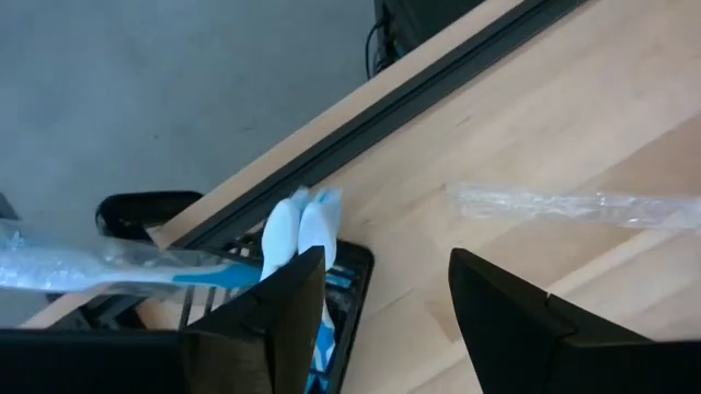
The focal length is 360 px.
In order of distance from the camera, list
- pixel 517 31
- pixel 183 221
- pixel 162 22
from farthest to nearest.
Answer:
pixel 162 22 → pixel 183 221 → pixel 517 31

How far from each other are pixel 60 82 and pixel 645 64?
1528mm

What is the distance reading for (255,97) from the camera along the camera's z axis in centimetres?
110.8

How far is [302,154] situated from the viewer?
231 mm

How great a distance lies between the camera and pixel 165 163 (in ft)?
3.757

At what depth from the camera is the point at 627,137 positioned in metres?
0.226

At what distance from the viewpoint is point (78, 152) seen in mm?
1172

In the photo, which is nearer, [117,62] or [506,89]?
[506,89]

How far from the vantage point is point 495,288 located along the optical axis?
7.7cm

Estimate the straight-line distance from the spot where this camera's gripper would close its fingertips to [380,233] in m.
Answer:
0.137

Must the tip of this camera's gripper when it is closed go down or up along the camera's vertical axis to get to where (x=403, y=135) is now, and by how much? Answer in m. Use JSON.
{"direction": "up", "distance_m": 0.063}

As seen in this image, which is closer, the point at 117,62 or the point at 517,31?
the point at 517,31

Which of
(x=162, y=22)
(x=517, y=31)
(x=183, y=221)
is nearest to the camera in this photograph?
(x=517, y=31)

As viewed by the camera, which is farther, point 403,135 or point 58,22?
point 58,22

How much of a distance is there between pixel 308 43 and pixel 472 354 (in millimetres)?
1136

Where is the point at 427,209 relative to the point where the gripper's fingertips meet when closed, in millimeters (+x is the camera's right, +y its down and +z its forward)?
(40, -13, 132)

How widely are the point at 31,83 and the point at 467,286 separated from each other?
1.608 m

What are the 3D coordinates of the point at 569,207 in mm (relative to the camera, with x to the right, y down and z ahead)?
(142, 5, 232)

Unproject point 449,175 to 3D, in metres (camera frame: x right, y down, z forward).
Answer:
(0.065, -0.017, 0.239)

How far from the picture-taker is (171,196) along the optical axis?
0.989ft

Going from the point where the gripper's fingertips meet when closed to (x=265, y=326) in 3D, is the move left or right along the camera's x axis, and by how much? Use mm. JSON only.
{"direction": "left", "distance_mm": 25}

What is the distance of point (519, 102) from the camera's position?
232 mm

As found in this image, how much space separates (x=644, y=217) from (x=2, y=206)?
170.4 centimetres

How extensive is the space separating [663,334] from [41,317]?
444 millimetres

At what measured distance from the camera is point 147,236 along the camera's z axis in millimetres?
243

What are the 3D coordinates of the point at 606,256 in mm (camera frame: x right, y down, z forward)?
(166, 37, 231)
